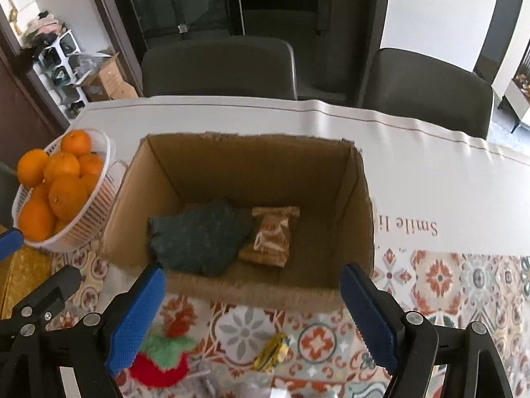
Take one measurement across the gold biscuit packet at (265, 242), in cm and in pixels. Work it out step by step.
Physical size ≈ 7.8 cm
Edges: (261, 264), (274, 207)
Size in pixels = √((274 − 261)² + (264 − 207)²) = 58 px
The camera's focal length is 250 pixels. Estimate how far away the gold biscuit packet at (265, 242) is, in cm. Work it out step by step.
Depth = focal length × physical size ÷ size in pixels = 250 × 7.8 ÷ 58 = 33.6 cm
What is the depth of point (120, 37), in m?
1.221
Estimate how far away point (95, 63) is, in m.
1.219
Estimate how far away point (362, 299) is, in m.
0.089
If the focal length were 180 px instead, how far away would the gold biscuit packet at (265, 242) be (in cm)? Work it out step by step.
Depth = focal length × physical size ÷ size in pixels = 180 × 7.8 ÷ 58 = 24.2 cm
